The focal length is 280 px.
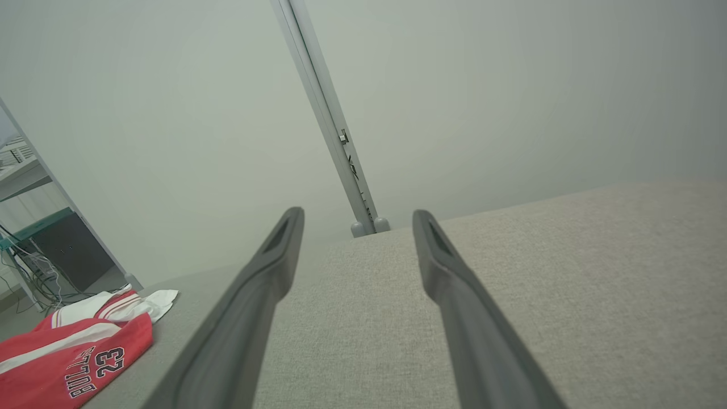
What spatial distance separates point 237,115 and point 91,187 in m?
0.643

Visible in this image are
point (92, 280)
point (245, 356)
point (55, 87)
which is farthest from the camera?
point (92, 280)

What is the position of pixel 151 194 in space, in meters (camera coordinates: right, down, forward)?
(-0.669, -0.024, 0.872)

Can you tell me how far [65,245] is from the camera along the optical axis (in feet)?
5.490

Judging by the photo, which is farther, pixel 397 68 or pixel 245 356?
pixel 397 68

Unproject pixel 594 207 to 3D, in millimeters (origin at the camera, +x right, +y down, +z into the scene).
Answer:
(301, 7, 351)

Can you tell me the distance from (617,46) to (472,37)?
0.279m

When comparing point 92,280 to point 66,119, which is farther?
point 92,280

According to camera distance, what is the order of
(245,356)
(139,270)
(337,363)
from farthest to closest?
(139,270)
(337,363)
(245,356)

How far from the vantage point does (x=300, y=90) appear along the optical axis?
25.98 inches

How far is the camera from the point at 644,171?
1.984 ft

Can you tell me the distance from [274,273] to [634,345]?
10.40 inches

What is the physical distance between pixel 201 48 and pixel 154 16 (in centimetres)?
13.5

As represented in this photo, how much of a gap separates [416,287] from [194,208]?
0.813 m

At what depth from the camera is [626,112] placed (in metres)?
0.562

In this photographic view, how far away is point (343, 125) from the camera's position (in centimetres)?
68.5

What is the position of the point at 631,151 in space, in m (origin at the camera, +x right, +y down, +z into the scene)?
(0.598, -0.111, 0.592)

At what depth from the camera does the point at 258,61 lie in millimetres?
647

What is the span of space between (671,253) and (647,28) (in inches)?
20.28

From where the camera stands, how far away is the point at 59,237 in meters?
1.661

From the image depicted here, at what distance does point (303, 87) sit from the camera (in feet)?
2.155

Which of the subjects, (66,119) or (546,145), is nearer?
(546,145)

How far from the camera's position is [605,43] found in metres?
0.517
